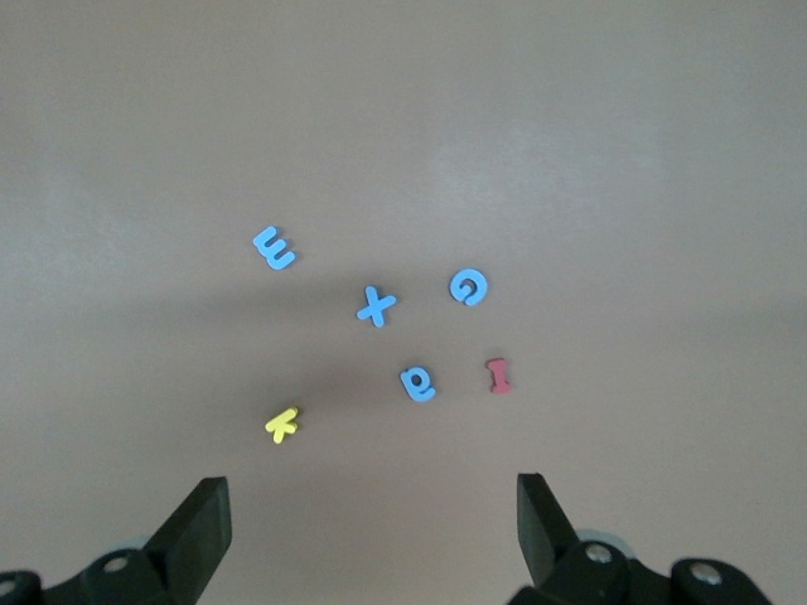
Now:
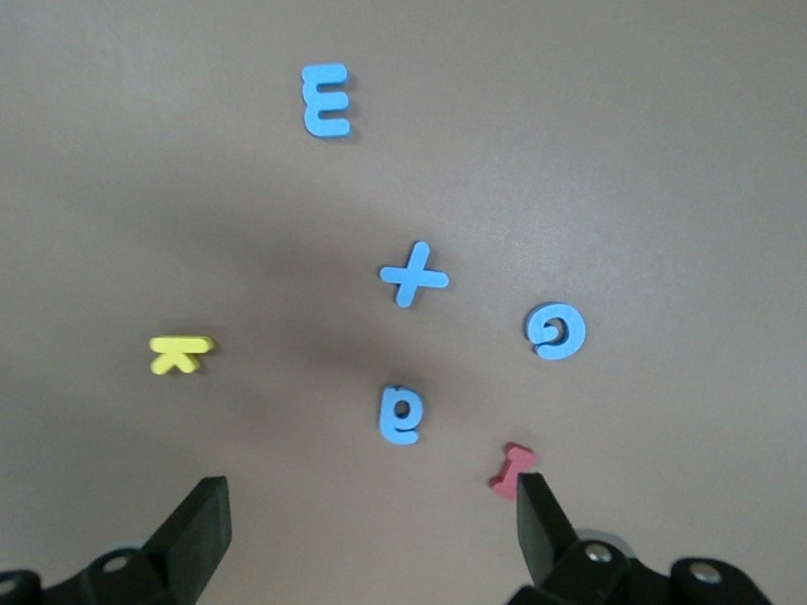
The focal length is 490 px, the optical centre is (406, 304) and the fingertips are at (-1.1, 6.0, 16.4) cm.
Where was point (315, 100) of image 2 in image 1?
[268, 252]
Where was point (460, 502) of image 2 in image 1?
[482, 411]
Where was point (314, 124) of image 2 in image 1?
[275, 263]
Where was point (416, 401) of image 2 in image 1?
[421, 371]
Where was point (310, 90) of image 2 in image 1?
[262, 248]
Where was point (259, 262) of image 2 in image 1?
[292, 350]
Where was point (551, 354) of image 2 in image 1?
[474, 301]
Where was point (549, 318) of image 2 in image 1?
[460, 282]
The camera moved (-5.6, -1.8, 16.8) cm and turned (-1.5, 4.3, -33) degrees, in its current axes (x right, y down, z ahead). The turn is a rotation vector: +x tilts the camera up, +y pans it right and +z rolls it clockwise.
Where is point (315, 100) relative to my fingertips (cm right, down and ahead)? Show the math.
Match in image 1: (268, 252)
Lens distortion: small
With the camera's turn undone = (268, 252) rotated by (1.5, -4.3, 33) degrees = (285, 159)
Parallax in y = 159 - 100 = 59 px
Pixels from centre = 159 - 304 = -145 px
Depth = (focal length * move down - pixels from centre * move ahead) / parallax = (490 * (-1.8) - (-145) * 16.8) / 59 = (-882 - (-2436)) / 59 = 1554 / 59 = 26.3 cm
Right of the camera = (x - centre x) * depth / focal length = (315 - 406) * 26.3 / 490 = -4.9 cm
Down from the camera = (y - centre y) * depth / focal length = (100 - 304) * 26.3 / 490 = -10.9 cm
From the fingertips = (right, down, depth) - fingertips = (-4.9, -10.9, 26.3) - (-1.1, 6.0, 16.4) = (-3.8, -16.9, 9.9) cm
Between the fingers? no
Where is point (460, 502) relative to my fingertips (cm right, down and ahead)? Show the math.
Match in image 1: (482, 411)
Lens distortion: small
With the camera's turn undone = (482, 411) rotated by (1.5, -4.3, 33) degrees = (380, 412)
Parallax in y = 412 - 502 = -90 px
Pixels from centre = 412 - 304 = 108 px
Depth = (focal length * move down - pixels from centre * move ahead) / parallax = (490 * (-1.8) - 108 * 16.8) / (-90) = (-882 - 1814.4) / (-90) = -2696.4 / (-90) = 30.0 cm
Right of the camera: about 3.4 cm
Down from the camera: about 12.2 cm
From the fingertips = (right, down, depth) - fingertips = (3.4, 12.2, 30.0) - (-1.1, 6.0, 16.4) = (4.5, 6.2, 13.6) cm
Between the fingers? no
